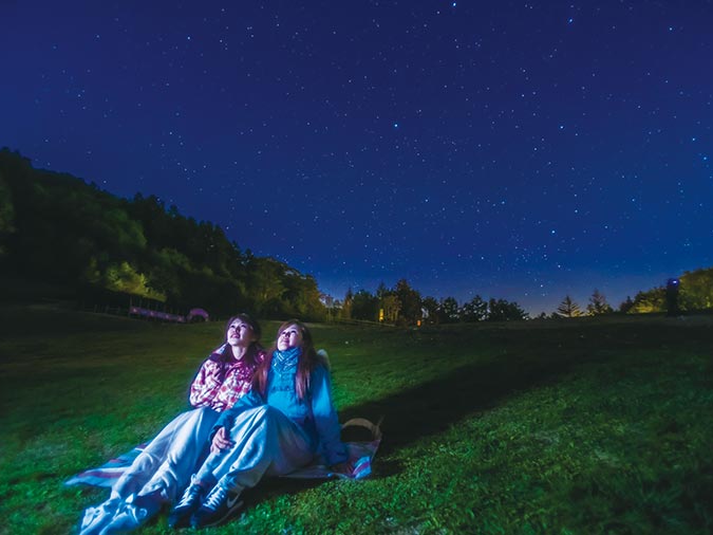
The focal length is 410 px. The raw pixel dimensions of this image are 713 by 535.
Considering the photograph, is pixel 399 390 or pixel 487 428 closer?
pixel 487 428

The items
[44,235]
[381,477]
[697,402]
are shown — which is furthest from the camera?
[44,235]

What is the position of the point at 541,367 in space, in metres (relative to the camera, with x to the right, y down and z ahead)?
(4.39, 2.37, 9.49)

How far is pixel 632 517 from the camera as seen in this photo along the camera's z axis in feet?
11.0

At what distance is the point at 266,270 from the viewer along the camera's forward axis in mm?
63768

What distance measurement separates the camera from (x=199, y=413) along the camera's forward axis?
14.5ft

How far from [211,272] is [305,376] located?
50.1 metres

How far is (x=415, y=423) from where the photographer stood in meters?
6.78

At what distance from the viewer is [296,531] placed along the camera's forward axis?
3.81m

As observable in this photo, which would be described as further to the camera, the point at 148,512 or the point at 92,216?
the point at 92,216

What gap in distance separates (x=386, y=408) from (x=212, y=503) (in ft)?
14.5

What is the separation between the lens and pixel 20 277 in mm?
41858

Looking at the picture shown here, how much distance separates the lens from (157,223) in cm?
5478

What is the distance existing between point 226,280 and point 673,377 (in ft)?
164

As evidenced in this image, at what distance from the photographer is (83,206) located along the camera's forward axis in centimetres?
4264

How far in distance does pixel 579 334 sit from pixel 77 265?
43020mm

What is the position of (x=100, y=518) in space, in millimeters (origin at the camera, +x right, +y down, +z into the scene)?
(-2340, 2305, 3792)

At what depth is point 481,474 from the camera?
4561mm

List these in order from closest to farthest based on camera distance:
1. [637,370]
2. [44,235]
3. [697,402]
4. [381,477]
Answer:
[381,477] < [697,402] < [637,370] < [44,235]

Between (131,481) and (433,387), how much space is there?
20.9 ft

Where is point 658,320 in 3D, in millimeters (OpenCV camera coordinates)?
(12427, 2203, 16321)

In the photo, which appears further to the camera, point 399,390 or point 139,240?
point 139,240

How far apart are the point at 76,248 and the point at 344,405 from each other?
40590mm
